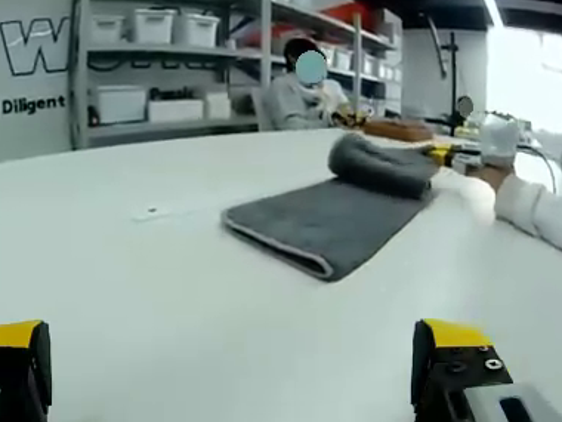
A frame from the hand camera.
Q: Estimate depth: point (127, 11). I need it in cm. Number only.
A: 198.3
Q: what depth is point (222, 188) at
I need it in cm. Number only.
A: 49.5
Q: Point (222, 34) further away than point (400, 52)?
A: No.
